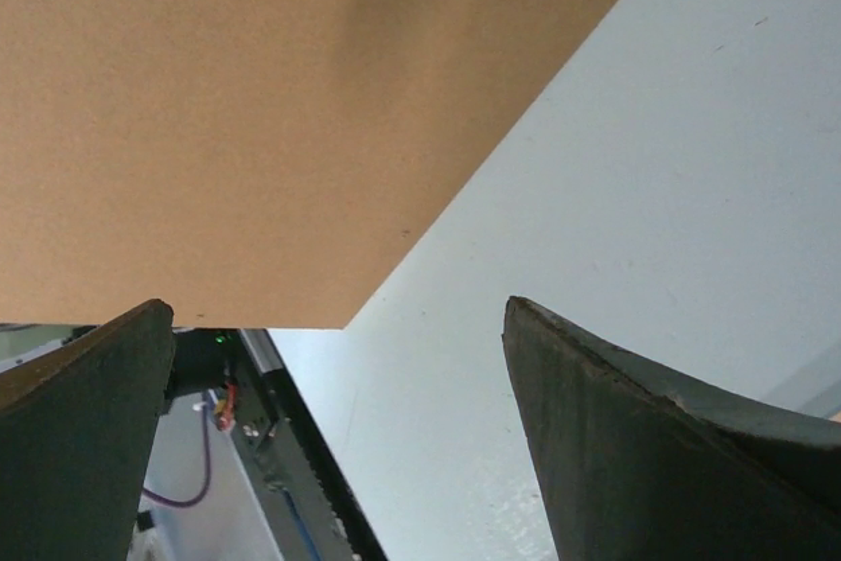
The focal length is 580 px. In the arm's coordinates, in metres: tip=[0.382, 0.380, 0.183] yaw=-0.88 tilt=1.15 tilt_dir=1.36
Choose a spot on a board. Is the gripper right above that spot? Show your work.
Board: at (168, 90)
Where the gripper would land: (646, 263)
Offset right in the image: about -0.107 m
Offset up in the image: about 0.069 m
Image right, in the arm's axes = (cos(yaw), sin(yaw)) = (cos(-0.88), sin(-0.88)) = (0.637, -0.771)
Image up, in the arm's axes = (-sin(yaw), cos(yaw)) = (0.771, 0.637)
Move = offset right * image right + offset up * image up = -0.107 * (0.637, -0.771) + 0.069 * (0.771, 0.637) = (-0.015, 0.126) m
Target = tip + move = (0.382, 0.380) + (-0.015, 0.126) = (0.367, 0.506) m
Length of the move = sqrt((-0.015)^2 + 0.126^2) = 0.127 m
Lined up (within 0.02 m)? 0.127 >= 0.02, so no
